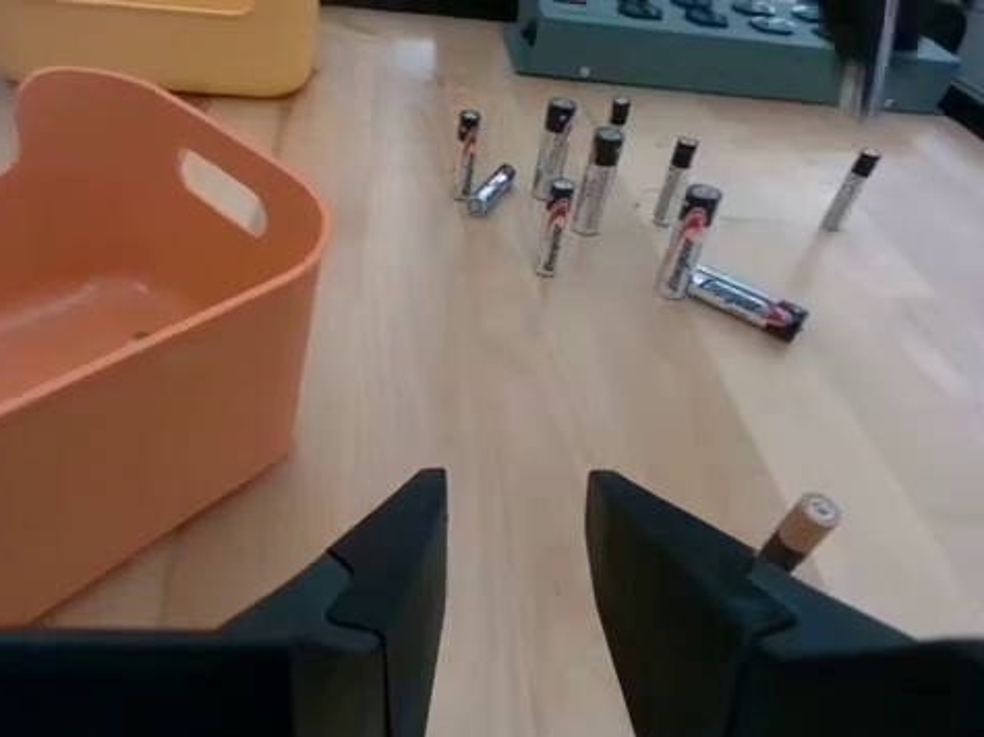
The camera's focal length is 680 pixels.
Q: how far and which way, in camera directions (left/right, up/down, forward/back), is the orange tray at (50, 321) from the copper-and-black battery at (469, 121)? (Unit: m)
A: left by 0.152 meters / down by 0.100 meters / back by 0.074 meters
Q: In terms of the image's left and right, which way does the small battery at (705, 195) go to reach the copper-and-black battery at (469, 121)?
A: left
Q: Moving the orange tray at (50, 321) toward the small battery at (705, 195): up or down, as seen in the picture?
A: up
